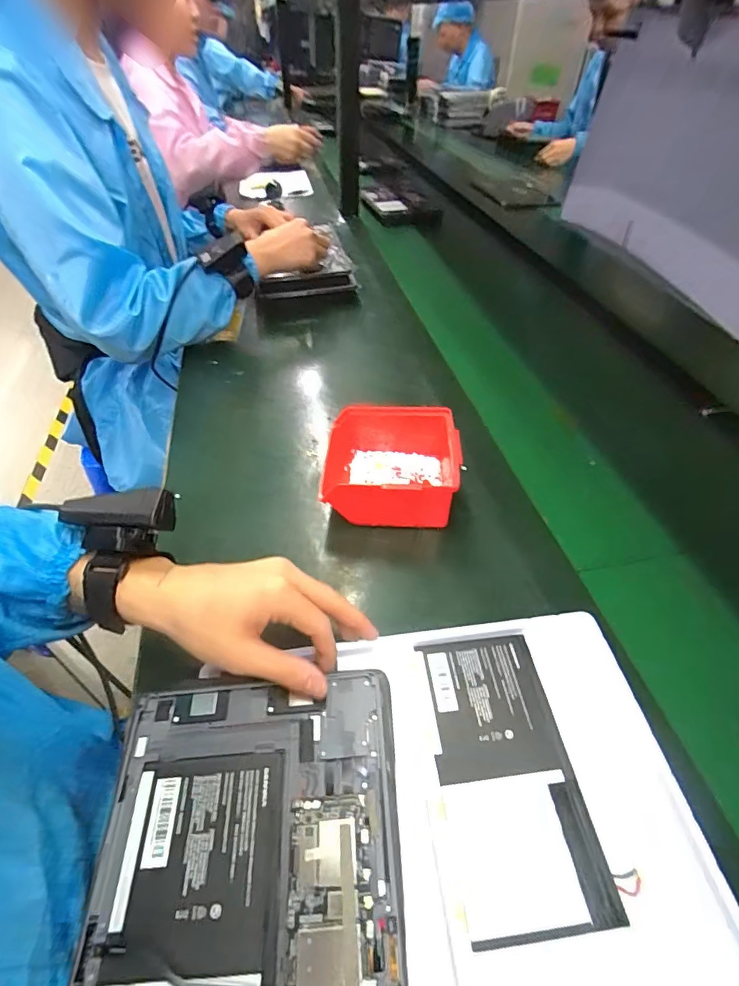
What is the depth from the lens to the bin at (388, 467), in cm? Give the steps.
Opposite edges: (322, 469), (462, 468)
Real size parallel to the image plane ~ 14.7 cm
Size in the image = sqrt((462 - 322)**2 + (469 - 468)**2) = 140 px
Focal length ~ 450 px
Depth = focal length * real size / size in the image = 450 * 14.7 / 140 = 47.2 cm
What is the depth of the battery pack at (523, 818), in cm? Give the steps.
Opposite edges: (491, 635), (550, 939)
Real size parallel to the image plane ~ 21.4 cm
Size in the image = sqrt((550 - 491)**2 + (939 - 635)**2) = 310 px
Depth = focal length * real size / size in the image = 450 * 21.4 / 310 = 31.1 cm
